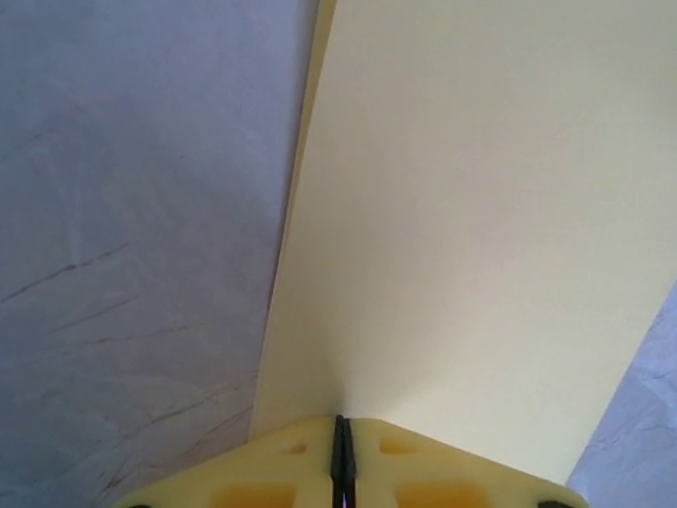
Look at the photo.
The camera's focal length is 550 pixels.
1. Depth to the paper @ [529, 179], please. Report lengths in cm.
9.5 cm
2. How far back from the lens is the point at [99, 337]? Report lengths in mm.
63 mm
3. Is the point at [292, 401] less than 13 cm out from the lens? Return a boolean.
True
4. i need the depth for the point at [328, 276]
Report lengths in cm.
7.9 cm
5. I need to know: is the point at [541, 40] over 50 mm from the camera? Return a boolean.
True
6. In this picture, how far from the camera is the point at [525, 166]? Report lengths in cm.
9.3 cm
